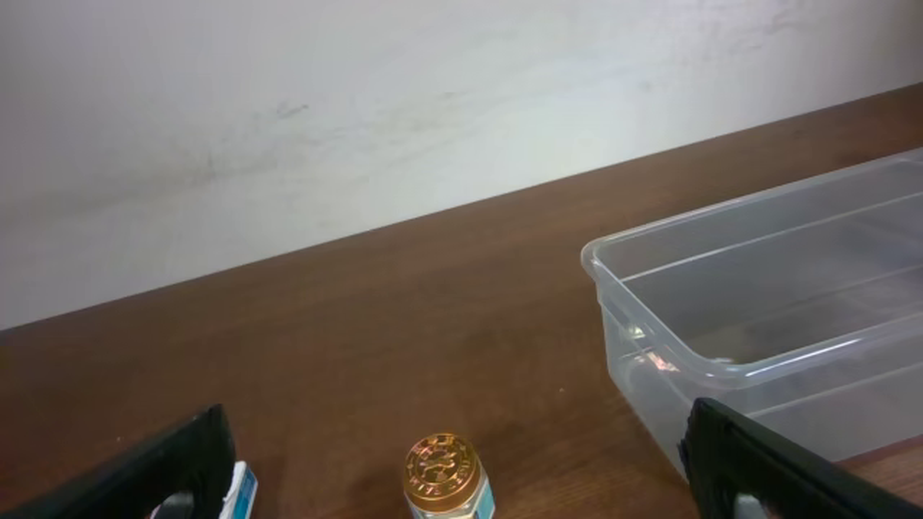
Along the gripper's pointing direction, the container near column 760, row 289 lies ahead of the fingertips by 22 cm.
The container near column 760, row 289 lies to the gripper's right.
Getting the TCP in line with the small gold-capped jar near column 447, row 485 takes 1 cm to the left and 12 cm down.
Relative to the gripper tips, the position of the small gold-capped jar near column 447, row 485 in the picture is lower.
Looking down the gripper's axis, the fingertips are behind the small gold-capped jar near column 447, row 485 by 8 cm.
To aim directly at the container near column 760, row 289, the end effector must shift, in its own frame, down.
